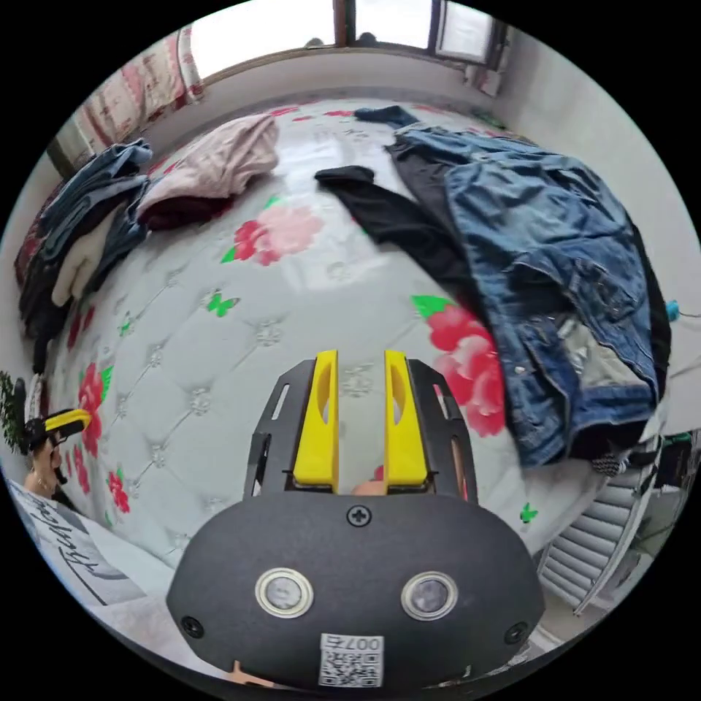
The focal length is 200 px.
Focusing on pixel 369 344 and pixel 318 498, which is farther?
pixel 369 344

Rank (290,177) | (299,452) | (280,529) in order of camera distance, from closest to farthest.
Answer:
(280,529) → (299,452) → (290,177)

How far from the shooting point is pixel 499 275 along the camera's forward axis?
223 mm

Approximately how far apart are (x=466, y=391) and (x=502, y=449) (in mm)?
93

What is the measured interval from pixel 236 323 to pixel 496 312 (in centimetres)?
33.1

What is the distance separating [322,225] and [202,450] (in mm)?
346

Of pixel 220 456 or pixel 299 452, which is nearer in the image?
pixel 299 452

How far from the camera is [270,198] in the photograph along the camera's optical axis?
0.295 m

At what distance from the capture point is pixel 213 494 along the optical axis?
0.596 feet

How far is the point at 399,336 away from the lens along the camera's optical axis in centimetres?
23.1

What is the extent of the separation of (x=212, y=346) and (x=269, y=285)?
10.9cm

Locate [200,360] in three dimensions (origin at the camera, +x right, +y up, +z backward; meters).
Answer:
(-0.193, -0.003, -0.223)

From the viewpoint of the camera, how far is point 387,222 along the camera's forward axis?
0.258 metres

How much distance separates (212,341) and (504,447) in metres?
0.393

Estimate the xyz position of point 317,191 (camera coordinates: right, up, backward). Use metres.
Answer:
(-0.059, 0.296, -0.294)

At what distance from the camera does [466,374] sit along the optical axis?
0.220 metres

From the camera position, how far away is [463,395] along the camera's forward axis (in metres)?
0.215

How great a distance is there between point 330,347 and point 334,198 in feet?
0.862

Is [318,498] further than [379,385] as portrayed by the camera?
No

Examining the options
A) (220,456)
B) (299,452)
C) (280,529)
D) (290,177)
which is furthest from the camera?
(290,177)

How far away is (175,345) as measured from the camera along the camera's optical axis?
22.8 cm

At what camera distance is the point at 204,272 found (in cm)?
25.8

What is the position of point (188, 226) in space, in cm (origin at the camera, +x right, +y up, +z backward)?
(-33.3, 26.9, -29.1)
